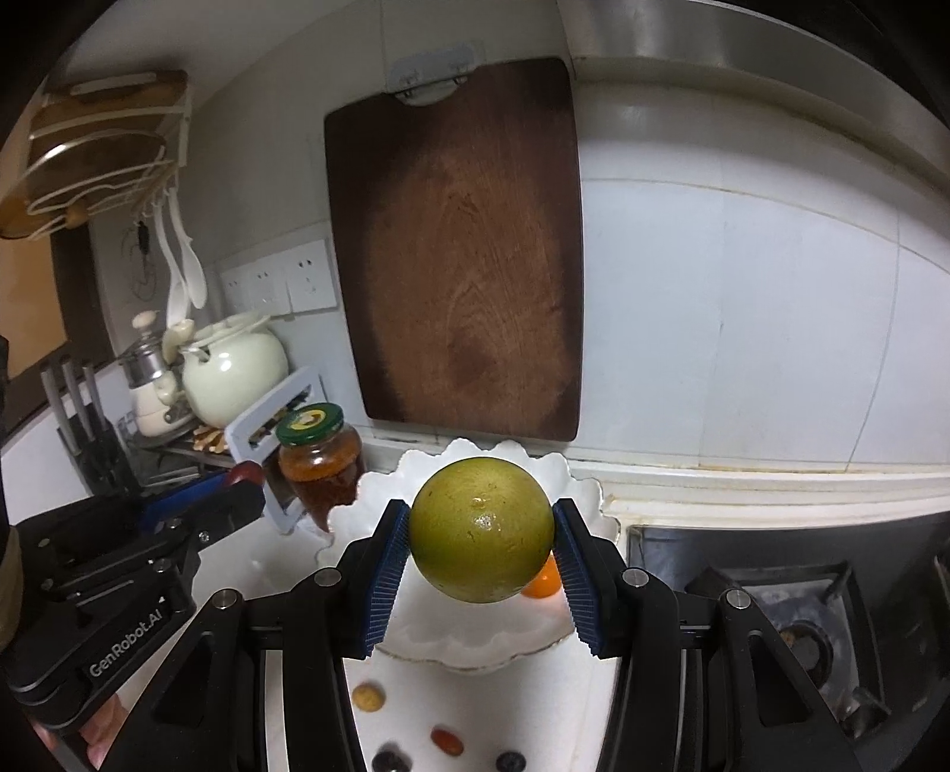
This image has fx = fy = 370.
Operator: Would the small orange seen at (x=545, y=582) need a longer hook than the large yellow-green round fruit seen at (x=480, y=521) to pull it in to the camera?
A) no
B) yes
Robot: B)
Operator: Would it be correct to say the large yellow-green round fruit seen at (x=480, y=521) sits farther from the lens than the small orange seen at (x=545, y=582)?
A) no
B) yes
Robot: A)
